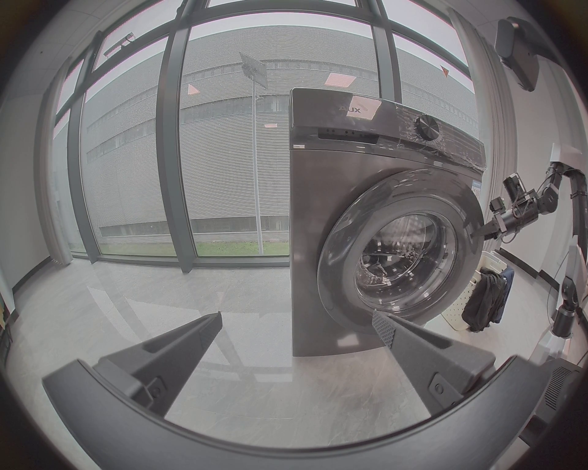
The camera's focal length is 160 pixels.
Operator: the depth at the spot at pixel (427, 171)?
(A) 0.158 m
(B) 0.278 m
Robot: B
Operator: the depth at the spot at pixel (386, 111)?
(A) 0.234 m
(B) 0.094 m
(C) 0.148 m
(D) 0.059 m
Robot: A
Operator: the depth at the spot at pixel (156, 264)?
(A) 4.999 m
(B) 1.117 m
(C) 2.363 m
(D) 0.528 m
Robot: B
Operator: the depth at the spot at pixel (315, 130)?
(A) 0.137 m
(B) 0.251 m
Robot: B
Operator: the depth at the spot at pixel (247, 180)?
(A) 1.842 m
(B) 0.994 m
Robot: B
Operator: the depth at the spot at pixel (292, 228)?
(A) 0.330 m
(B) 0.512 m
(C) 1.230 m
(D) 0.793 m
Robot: A
